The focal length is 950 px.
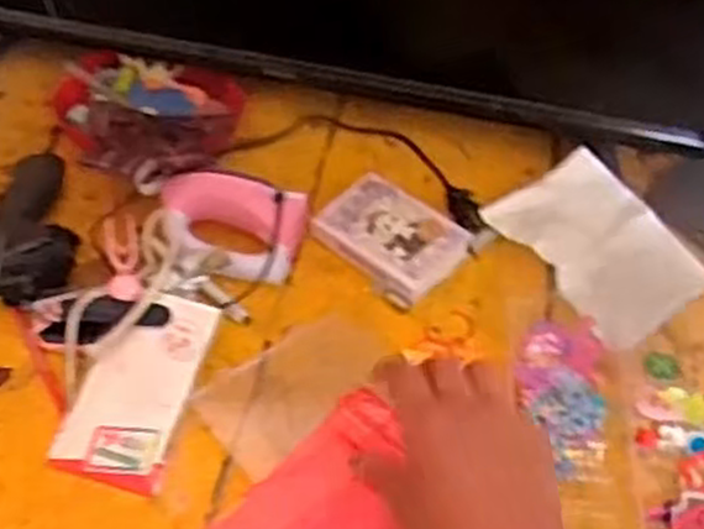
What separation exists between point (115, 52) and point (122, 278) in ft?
0.94

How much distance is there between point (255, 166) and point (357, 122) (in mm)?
111

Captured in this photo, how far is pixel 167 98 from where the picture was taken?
85.2cm

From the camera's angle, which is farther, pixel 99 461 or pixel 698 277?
pixel 698 277

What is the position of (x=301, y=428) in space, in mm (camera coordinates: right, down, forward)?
(-35, 115, 663)

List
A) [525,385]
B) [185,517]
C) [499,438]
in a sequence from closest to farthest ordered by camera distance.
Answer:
1. [499,438]
2. [185,517]
3. [525,385]

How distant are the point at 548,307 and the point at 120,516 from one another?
367mm

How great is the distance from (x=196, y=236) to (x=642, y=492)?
382 millimetres

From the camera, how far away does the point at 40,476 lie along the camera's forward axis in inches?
24.62

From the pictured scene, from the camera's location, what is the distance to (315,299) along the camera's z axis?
744 mm

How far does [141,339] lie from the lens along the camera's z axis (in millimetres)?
667

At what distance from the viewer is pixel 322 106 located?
89.4 cm

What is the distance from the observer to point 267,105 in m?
0.88

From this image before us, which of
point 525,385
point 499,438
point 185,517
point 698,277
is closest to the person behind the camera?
point 499,438

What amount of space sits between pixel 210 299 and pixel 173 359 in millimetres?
76

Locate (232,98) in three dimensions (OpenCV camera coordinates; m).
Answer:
(-0.110, -0.153, 0.873)

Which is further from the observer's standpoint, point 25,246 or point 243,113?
point 243,113

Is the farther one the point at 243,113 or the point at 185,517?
the point at 243,113

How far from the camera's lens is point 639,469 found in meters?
0.68

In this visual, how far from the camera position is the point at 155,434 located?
2.095ft

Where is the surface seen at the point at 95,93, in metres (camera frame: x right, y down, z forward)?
(-0.234, -0.157, 0.851)

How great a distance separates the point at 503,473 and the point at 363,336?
26.8cm

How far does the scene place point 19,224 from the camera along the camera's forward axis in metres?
0.74
